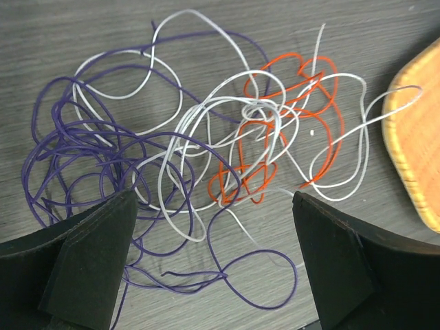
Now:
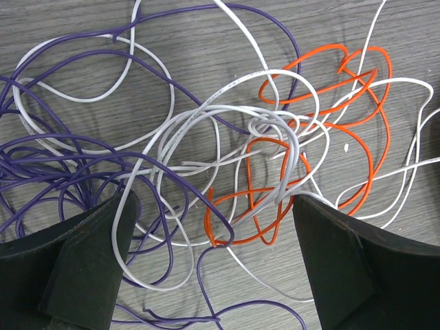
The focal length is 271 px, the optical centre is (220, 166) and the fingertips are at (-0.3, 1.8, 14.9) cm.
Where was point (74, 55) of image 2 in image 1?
[111, 66]
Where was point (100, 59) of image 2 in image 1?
[129, 68]
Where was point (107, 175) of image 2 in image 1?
[132, 161]
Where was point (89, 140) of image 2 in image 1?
[121, 128]
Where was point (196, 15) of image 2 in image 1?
[195, 38]
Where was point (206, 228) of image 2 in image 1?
[210, 195]
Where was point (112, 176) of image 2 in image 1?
[135, 162]
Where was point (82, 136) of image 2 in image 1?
[117, 124]
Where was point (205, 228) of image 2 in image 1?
[209, 195]
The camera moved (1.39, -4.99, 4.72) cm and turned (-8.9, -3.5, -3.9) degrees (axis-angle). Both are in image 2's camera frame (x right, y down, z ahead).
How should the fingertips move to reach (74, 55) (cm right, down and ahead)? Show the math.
Same point in image 1: (111, 66)
Lens distortion: small
With the camera's turn undone = (111, 66) rotated by (8.9, 3.5, 3.9) degrees = (131, 11)
Shift in x = 131 - 74 = 57 px
Pixels from centre = 131 - 220 = -89 px
Depth = (focal length · move right - pixels from centre · move ahead) / shift = (271 · 1.39 - (-89) · 4.72) / 57 = (376.69 - (-420.08)) / 57 = 796.77 / 57 = 14.0 cm
Right of the camera ≈ -7.7 cm
Down from the camera ≈ -5.8 cm
Offset = (right, down, depth) - fingertips = (-7.7, -5.8, 14.0) - (-0.3, 1.8, 14.9) = (-7.4, -7.6, -0.9) cm
Between the fingers? no
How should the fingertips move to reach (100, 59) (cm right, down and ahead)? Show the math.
Same point in image 1: (129, 68)
Lens distortion: small
With the camera's turn undone = (129, 68) rotated by (8.9, 3.5, 3.9) degrees = (150, 14)
Shift in x = 150 - 100 = 50 px
Pixels from centre = 150 - 220 = -70 px
Depth = (focal length · move right - pixels from centre · move ahead) / shift = (271 · 1.39 - (-70) · 4.72) / 50 = (376.69 - (-330.4)) / 50 = 707.09 / 50 = 14.1 cm
Right of the camera ≈ -6.4 cm
Down from the camera ≈ -5.6 cm
Offset = (right, down, depth) - fingertips = (-6.4, -5.6, 14.1) - (-0.3, 1.8, 14.9) = (-6.1, -7.4, -0.8) cm
Between the fingers? no
